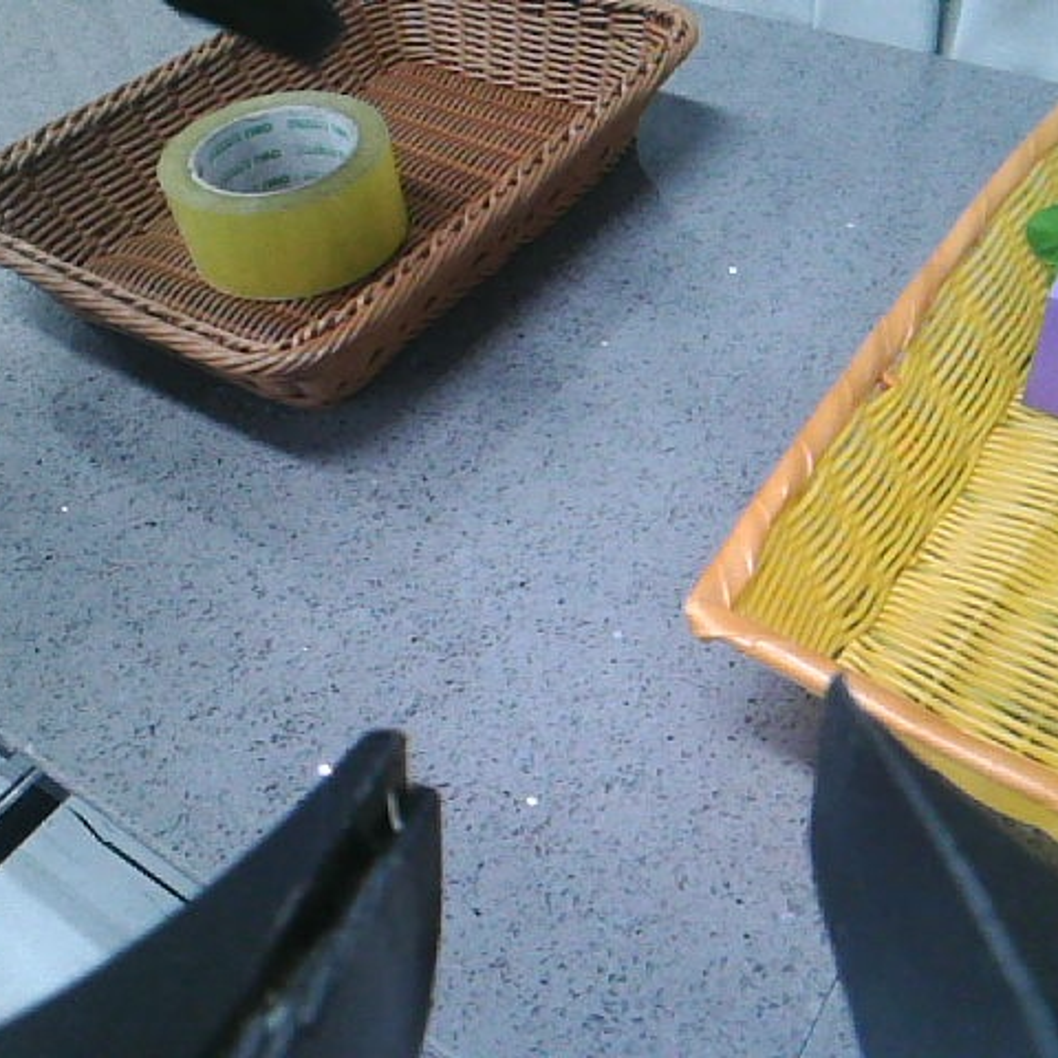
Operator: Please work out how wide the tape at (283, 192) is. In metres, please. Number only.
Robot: 0.103
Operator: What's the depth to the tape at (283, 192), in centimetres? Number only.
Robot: 49.8
